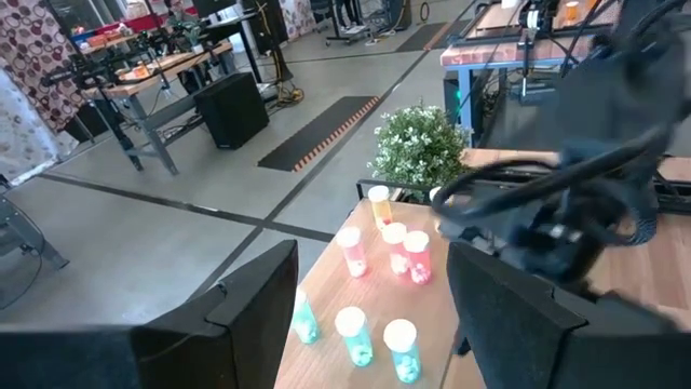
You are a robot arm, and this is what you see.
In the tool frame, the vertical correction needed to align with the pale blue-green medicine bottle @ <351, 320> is 156 mm down.
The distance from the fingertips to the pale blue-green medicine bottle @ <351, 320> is 224 mm.
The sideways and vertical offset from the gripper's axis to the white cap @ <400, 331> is 33 mm right and 150 mm down.
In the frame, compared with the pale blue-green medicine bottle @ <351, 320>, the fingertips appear higher.
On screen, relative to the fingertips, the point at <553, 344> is lower.
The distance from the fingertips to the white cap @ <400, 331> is 209 mm.
